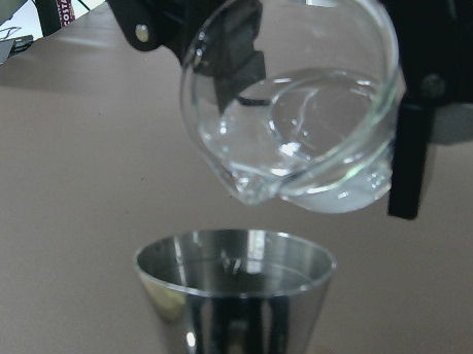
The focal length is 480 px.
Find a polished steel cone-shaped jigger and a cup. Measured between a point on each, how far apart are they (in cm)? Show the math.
Polished steel cone-shaped jigger: pixel (243, 334), depth: about 10.0 cm
Cup: pixel (291, 82), depth: about 11.5 cm
Offset in the image plane: about 5.7 cm
Depth offset = 11.5 - 10.0 = 1.5 cm
Total distance = sqrt(offset in the image plane^2 + depth offset^2) = sqrt(5.7^2 + 1.5^2) = 5.9 cm
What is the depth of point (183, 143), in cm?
55.7
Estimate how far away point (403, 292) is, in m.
0.35
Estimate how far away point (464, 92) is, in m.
0.10
